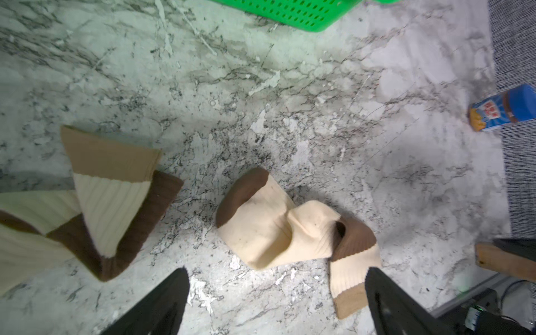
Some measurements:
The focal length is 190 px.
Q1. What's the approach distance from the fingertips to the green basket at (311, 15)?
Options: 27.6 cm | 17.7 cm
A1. 17.7 cm

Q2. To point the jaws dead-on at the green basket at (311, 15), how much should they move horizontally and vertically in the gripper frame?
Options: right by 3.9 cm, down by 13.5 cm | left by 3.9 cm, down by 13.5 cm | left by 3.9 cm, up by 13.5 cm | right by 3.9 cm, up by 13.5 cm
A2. right by 3.9 cm, up by 13.5 cm

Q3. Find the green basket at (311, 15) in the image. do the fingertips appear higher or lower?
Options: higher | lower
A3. lower

